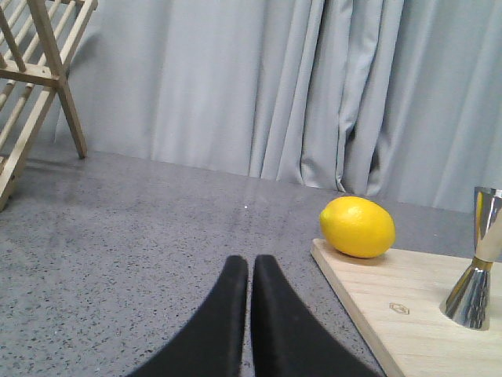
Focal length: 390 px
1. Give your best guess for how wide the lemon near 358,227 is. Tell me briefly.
Looks like 3.4 in.
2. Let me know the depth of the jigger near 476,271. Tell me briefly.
13.2 in, roughly.
